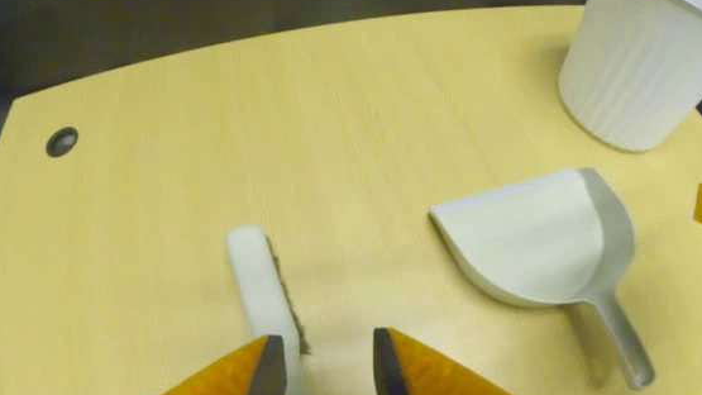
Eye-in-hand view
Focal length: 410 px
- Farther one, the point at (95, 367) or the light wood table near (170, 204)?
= light wood table near (170, 204)
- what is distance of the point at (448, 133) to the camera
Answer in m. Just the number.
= 0.479
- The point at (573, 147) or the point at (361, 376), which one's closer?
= point at (361, 376)
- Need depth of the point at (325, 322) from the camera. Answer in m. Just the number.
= 0.354
